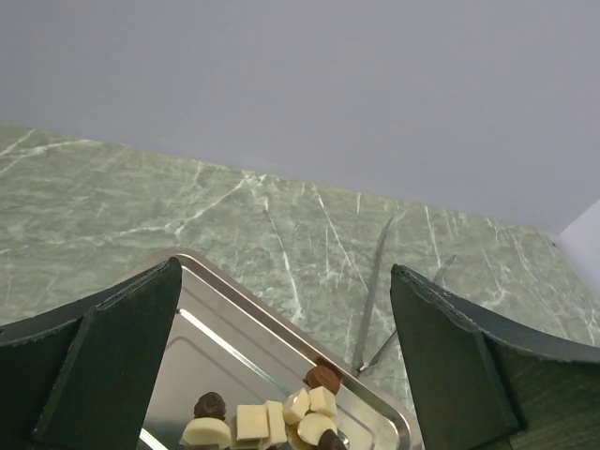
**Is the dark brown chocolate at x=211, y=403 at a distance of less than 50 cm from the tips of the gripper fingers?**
Yep

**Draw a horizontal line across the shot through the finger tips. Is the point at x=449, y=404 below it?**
Yep.

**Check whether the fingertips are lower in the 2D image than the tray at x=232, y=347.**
Nope.

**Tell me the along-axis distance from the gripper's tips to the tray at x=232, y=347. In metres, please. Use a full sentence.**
The approach-axis offset between the TCP and the tray at x=232, y=347 is 0.064 m.

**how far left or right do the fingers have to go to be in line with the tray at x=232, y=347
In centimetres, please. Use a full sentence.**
Measured sideways from the fingers, the position of the tray at x=232, y=347 is 6.4 cm left.

